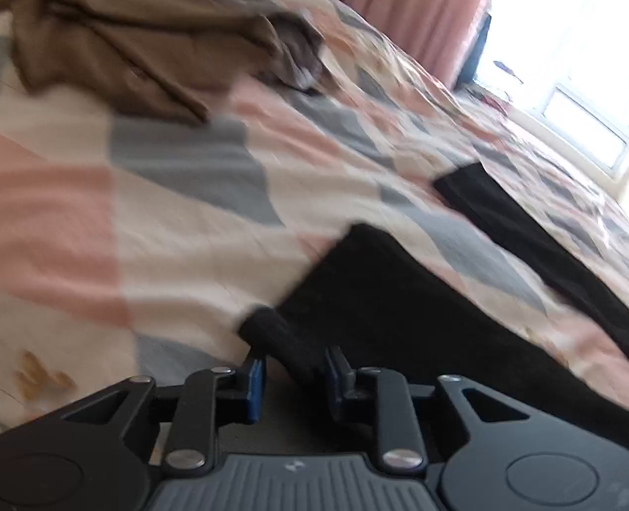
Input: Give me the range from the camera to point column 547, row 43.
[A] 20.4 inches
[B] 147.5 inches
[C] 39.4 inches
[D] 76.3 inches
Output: D
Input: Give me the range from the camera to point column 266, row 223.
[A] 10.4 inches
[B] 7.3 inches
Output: A
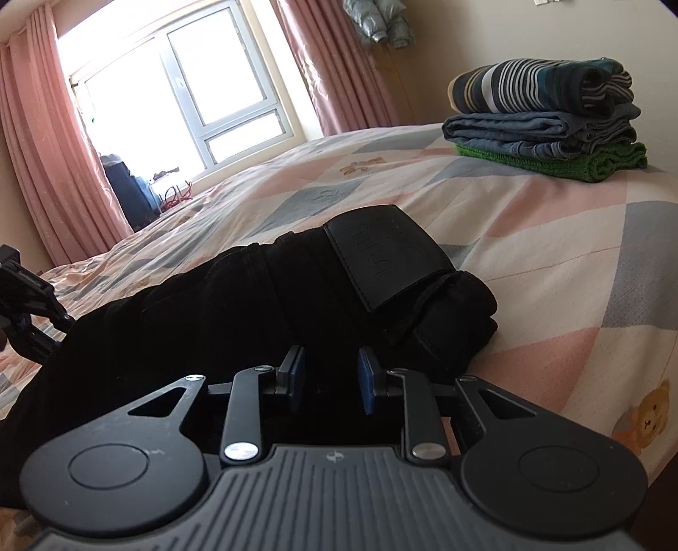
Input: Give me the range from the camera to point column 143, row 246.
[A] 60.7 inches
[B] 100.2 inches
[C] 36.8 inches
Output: C
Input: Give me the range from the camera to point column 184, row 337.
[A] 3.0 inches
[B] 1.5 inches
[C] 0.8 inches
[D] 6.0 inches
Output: D
